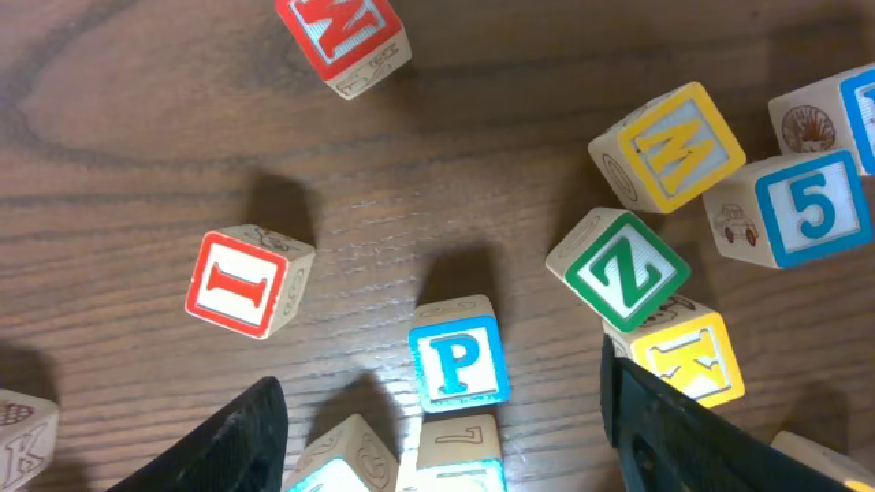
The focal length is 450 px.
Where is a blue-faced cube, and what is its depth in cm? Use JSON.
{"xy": [457, 349], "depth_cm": 14.3}
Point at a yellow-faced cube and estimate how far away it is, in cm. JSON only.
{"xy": [678, 346], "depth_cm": 14.1}
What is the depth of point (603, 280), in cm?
14.0
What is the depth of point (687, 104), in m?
0.132
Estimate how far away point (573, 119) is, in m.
0.164
